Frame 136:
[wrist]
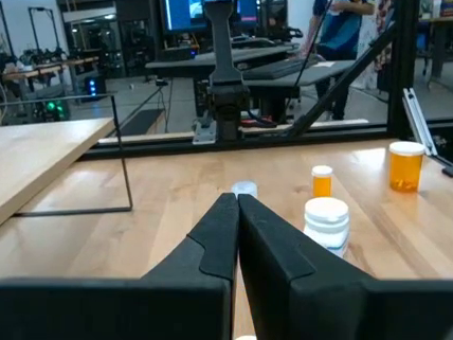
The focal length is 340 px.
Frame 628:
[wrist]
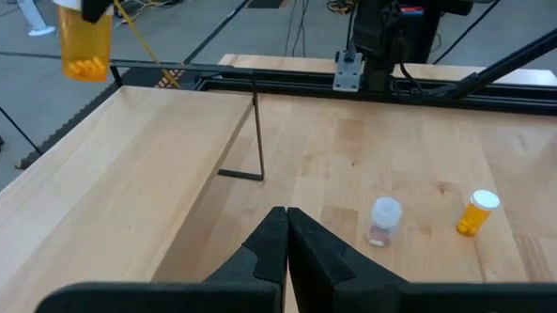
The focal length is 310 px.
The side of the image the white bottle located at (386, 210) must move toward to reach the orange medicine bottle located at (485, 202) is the right.
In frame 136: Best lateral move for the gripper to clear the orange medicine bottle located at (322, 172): left.
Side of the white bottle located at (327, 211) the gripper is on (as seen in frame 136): left
